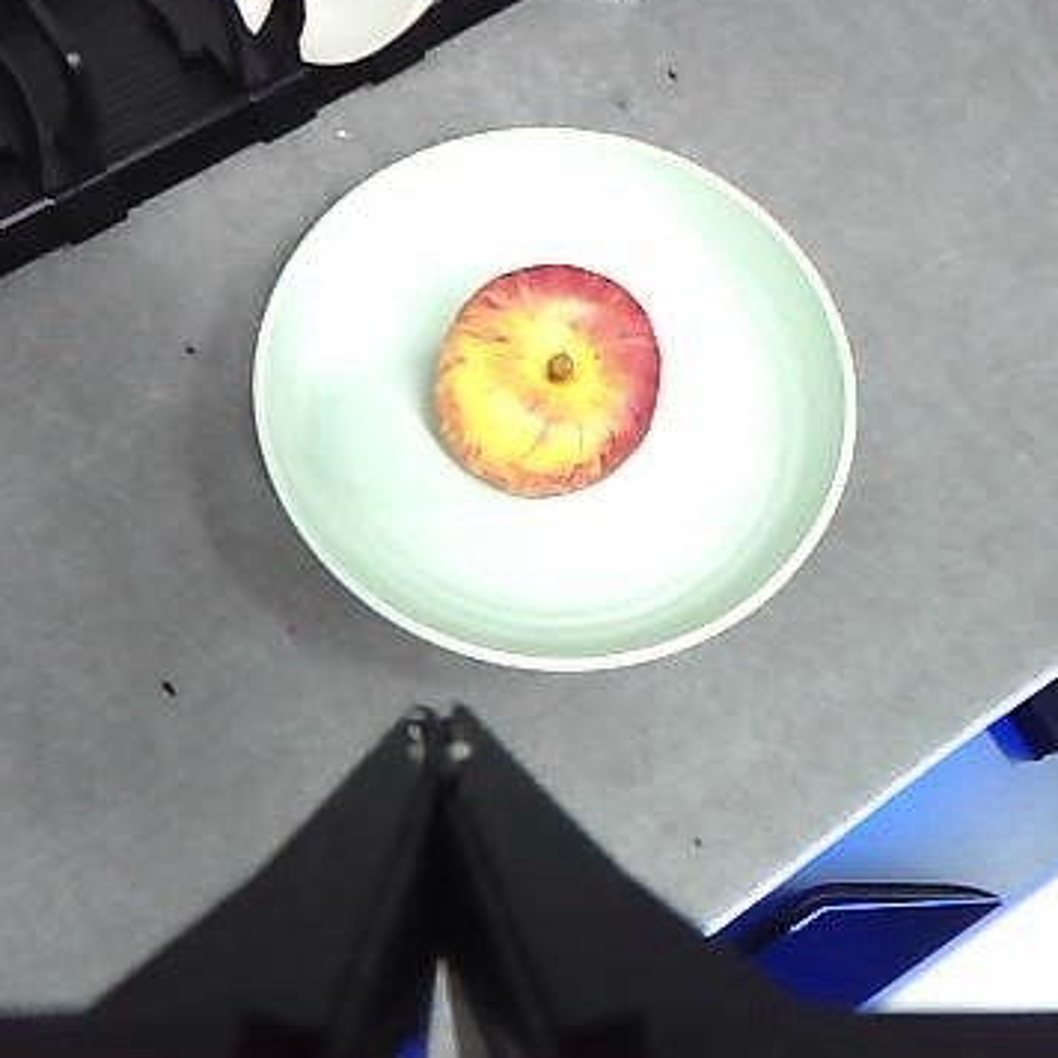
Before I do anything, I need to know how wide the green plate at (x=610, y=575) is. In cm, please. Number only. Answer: 19.8
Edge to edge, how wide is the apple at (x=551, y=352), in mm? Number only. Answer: 68
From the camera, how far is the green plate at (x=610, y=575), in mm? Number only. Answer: 439
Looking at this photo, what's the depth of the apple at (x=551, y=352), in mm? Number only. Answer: 402
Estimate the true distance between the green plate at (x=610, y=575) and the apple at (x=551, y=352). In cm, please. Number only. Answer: 8.2
